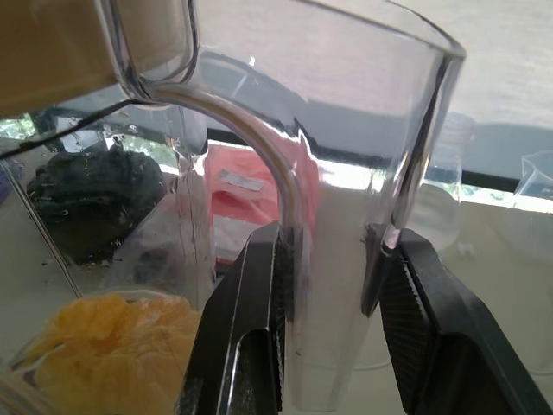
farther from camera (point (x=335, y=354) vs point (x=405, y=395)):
Point (x=335, y=354).
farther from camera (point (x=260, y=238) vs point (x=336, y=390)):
Point (x=336, y=390).
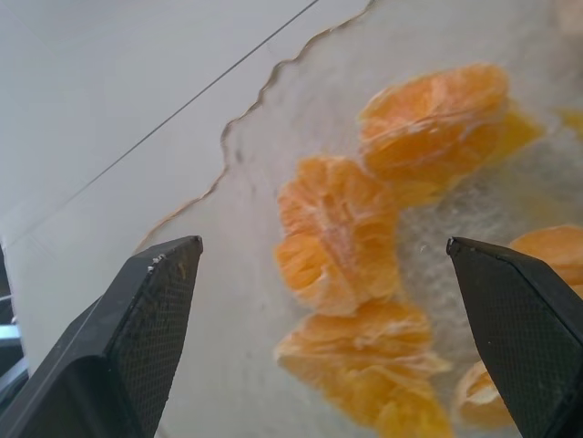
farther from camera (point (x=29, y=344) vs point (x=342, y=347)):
Point (x=29, y=344).
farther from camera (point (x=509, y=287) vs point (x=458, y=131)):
Point (x=458, y=131).
